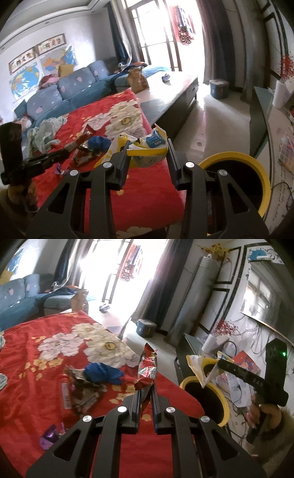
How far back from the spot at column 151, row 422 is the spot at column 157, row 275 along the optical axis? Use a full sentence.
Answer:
The offset in depth of the spot at column 157, row 275 relative to the spot at column 151, row 422 is 136 cm.
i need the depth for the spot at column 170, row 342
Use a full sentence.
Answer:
The estimated depth of the spot at column 170, row 342 from the camera is 202 cm.
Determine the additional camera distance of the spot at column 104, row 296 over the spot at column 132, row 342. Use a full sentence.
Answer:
The depth gap between the spot at column 132, row 342 and the farther spot at column 104, row 296 is 42 cm.
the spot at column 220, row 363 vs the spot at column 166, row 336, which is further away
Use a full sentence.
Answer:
Comparing the spot at column 220, row 363 with the spot at column 166, row 336, the object at greater depth is the spot at column 166, row 336.
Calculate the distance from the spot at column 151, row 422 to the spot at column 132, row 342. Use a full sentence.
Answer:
Taking depth into account, the spot at column 151, row 422 and the spot at column 132, row 342 are 154 cm apart.
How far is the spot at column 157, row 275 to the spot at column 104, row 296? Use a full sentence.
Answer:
The distance separating the spot at column 157, row 275 and the spot at column 104, row 296 is roughly 125 cm.
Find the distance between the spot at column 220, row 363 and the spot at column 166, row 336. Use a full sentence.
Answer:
A straight line from the spot at column 220, row 363 to the spot at column 166, row 336 would be 196 cm long.
